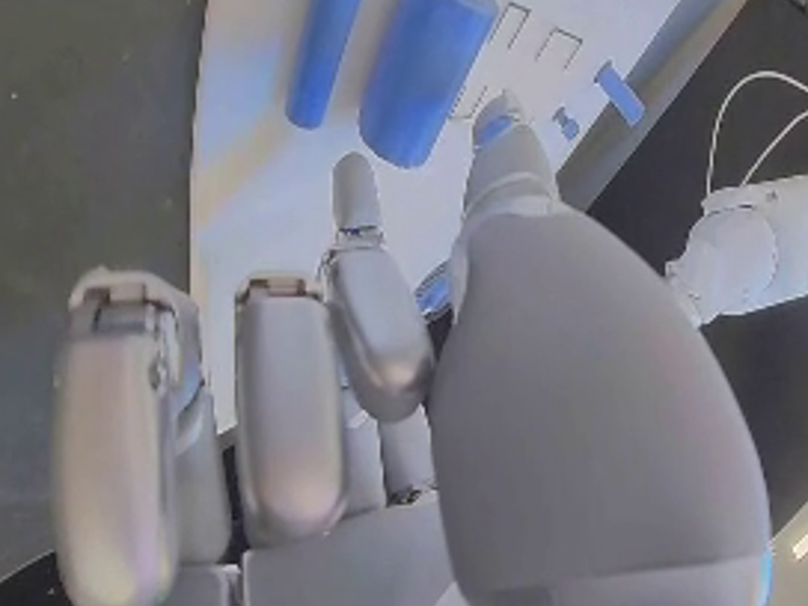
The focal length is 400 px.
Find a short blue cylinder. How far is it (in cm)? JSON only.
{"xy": [435, 34], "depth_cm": 12.2}
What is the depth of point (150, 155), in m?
0.11
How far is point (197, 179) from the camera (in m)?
0.13
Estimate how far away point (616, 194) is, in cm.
76.0
